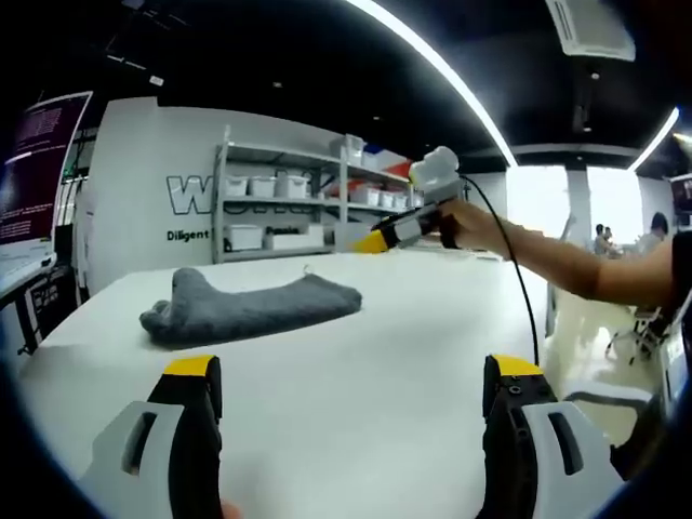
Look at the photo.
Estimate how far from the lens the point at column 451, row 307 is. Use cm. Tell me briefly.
Looks like 40.1 centimeters.
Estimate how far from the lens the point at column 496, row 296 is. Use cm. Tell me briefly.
Looks like 44.0 centimeters.
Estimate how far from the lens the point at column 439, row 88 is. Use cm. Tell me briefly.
Looks like 234.9 centimeters.
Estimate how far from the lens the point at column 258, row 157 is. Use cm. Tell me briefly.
Looks like 239.5 centimeters.
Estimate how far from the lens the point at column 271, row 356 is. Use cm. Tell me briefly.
Looks like 23.9 centimeters.
